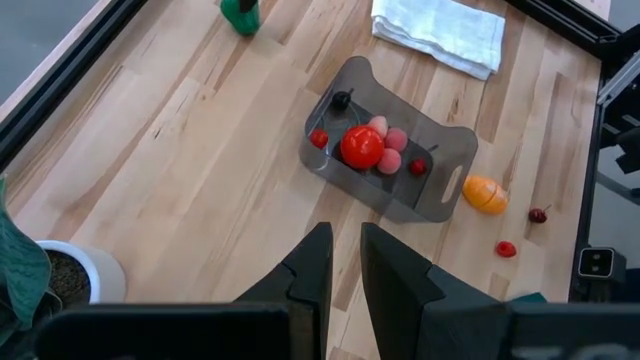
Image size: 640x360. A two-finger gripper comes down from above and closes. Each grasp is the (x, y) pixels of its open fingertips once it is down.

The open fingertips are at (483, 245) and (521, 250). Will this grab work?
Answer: Yes

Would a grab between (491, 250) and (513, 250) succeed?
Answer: Yes

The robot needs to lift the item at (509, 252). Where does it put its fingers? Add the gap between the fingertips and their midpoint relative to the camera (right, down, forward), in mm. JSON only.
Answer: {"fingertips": [[486, 249], [518, 248]], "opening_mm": 57, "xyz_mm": [261, 95, 465]}

